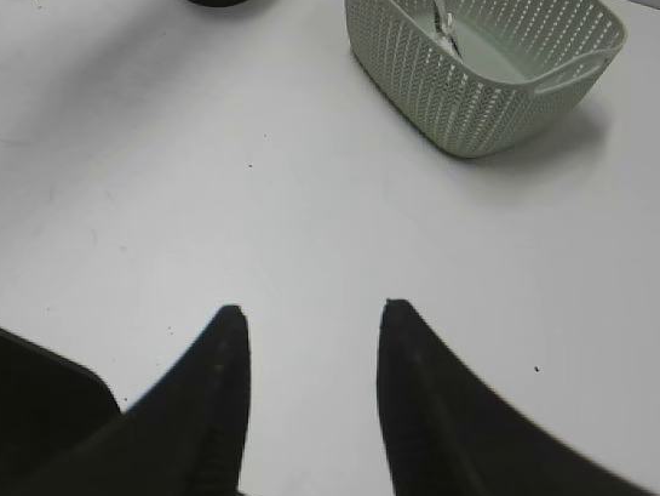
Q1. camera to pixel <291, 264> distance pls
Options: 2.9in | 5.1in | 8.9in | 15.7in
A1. 15.7in

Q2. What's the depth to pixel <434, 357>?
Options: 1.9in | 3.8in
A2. 3.8in

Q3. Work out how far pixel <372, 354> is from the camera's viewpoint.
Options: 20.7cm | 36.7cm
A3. 36.7cm

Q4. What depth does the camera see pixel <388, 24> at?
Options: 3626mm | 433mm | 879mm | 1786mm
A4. 433mm

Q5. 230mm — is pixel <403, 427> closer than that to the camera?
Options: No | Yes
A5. Yes

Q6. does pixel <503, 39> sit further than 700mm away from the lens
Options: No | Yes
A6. No

